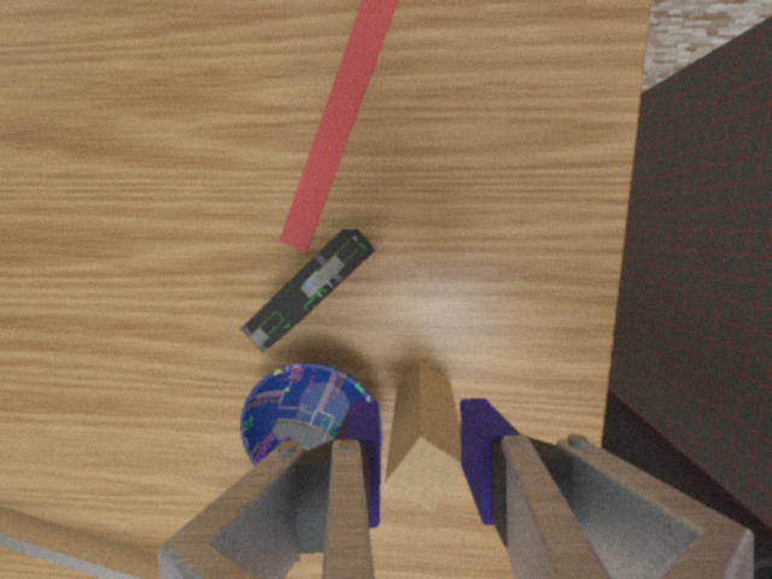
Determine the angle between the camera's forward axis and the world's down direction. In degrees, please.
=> 11
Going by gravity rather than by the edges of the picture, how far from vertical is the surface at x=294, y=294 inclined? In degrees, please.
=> 90
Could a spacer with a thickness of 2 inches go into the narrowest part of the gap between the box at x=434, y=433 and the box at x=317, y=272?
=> Yes
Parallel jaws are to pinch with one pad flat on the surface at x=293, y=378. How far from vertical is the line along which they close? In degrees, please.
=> 48
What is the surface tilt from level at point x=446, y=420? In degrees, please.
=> 90
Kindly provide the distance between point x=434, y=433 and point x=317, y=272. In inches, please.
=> 5
